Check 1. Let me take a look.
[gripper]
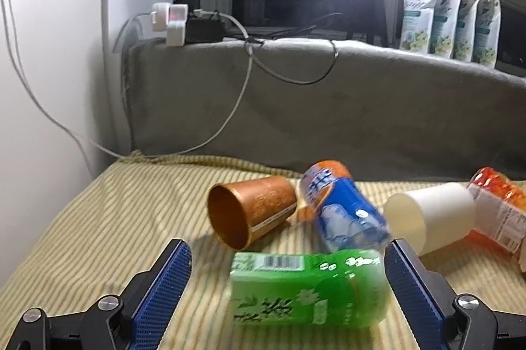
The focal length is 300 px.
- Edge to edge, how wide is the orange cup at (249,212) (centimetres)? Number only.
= 6.1
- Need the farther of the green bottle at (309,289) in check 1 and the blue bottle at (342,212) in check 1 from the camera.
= blue bottle
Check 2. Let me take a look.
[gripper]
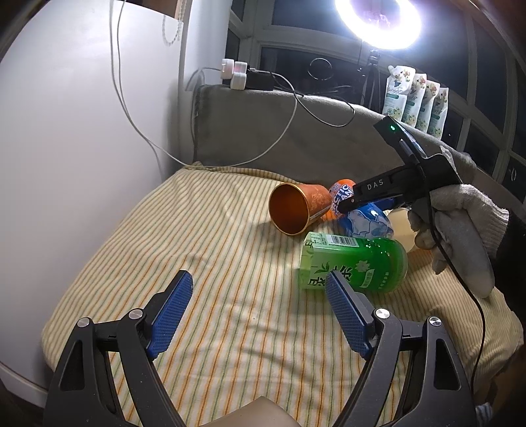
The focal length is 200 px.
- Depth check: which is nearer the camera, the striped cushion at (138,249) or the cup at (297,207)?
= striped cushion
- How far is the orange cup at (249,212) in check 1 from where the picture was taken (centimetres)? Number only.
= 27.1
